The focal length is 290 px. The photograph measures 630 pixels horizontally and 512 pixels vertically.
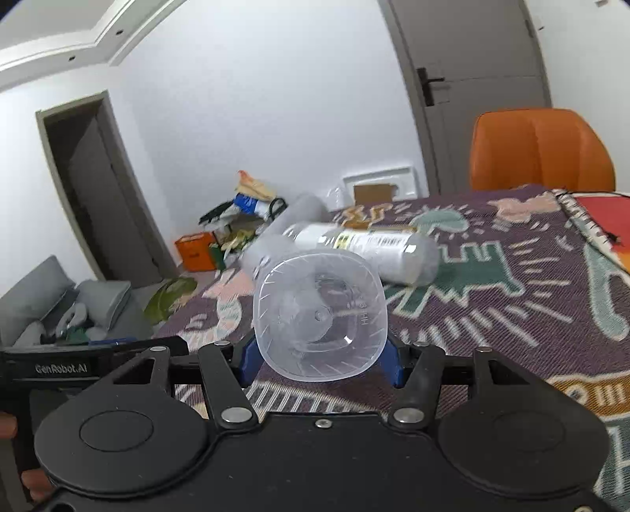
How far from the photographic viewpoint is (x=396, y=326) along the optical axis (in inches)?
11.68

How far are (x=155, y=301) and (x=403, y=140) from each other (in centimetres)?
241.1

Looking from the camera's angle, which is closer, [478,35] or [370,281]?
[370,281]

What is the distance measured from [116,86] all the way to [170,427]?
316.0 cm

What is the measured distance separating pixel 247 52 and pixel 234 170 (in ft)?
2.925

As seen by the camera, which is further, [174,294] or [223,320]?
[174,294]

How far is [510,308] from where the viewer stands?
0.257 metres

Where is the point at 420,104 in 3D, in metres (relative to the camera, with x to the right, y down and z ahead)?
(0.556, -0.887, 1.435)

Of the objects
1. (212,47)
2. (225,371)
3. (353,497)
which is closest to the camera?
(353,497)

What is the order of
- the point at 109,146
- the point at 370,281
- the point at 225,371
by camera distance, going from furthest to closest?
the point at 109,146 → the point at 370,281 → the point at 225,371

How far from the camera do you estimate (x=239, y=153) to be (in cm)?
199.8

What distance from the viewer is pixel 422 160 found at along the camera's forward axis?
1.625m

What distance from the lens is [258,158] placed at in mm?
1972

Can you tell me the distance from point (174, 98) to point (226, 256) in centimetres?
138.5

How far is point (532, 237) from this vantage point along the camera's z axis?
347 millimetres

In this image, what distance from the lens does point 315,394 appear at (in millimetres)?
250

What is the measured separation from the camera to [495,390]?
60 millimetres

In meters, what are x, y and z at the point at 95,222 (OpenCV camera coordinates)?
(-2.454, -0.421, 2.465)

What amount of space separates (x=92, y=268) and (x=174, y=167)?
3.652 ft

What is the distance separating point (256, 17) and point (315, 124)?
907 mm

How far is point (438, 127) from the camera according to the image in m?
1.466

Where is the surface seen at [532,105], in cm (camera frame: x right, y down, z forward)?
(118.5, -88.2, 117.1)

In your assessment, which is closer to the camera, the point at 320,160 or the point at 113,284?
the point at 113,284
